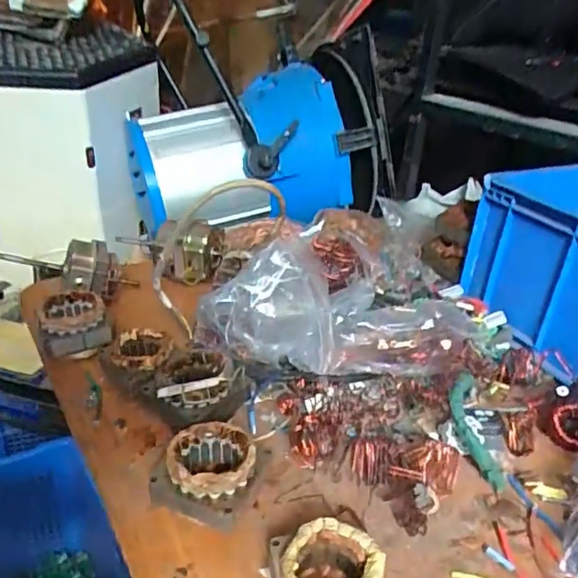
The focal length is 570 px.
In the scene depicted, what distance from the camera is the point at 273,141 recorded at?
1151 millimetres

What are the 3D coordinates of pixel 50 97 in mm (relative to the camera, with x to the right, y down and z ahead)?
(-487, -389, 1171)

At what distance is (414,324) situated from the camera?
61.8cm

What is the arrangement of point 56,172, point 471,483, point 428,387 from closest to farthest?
point 471,483 → point 428,387 → point 56,172

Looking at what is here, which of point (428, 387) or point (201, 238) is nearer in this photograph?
point (428, 387)

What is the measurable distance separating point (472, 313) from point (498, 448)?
8.46 inches

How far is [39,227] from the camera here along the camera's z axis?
1297 millimetres

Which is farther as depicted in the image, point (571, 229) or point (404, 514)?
point (571, 229)

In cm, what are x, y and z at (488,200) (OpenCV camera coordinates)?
(24.1, -10.6, 70.1)

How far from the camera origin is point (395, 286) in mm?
829

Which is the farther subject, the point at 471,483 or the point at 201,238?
the point at 201,238

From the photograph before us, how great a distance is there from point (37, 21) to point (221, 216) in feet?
2.015

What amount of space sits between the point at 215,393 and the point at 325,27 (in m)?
1.235

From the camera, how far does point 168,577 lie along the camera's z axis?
41.4cm

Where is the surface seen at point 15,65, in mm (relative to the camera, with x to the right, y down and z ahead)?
(-545, -443, 1142)

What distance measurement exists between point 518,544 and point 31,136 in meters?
1.180

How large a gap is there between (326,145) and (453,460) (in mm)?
753

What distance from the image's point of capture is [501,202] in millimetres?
694

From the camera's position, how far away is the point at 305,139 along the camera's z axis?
1.114 m

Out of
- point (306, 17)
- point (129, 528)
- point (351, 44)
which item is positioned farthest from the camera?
point (306, 17)

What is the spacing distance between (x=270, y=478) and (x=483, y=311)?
36.2cm

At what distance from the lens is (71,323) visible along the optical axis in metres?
0.622

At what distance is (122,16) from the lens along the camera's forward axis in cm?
141.4
